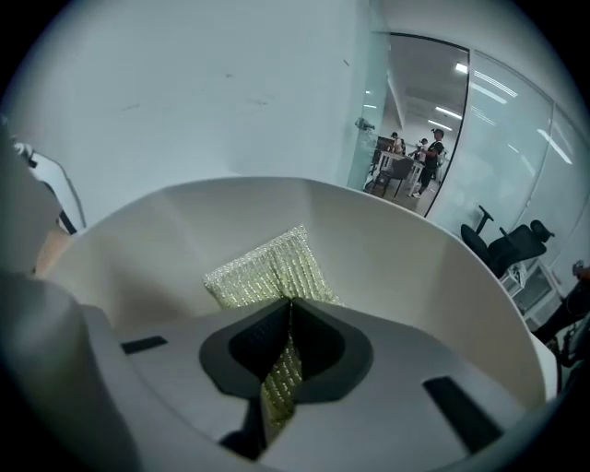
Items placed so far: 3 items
Is pixel (x=391, y=198) at less than 100 cm from the camera? Write 1 for yes and 0 for no.
=> 0
How do pixel (x=392, y=171) and pixel (x=230, y=171) compare, which is closer to the camera?
=> pixel (x=230, y=171)
For the log: distance between pixel (x=230, y=171) and the scrubber at (x=262, y=272) in centimetres? Just the number.
=> 45.5
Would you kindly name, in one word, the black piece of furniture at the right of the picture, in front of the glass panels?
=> Chair
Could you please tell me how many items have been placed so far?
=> So far, 3 items have been placed.
pixel (x=344, y=135) or the scrubber at (x=262, y=272) nearer to camera
=> scrubber at (x=262, y=272)
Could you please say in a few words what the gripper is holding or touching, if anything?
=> A shiny, gold-coloured ribbed pad
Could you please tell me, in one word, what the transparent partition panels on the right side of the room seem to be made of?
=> Glass
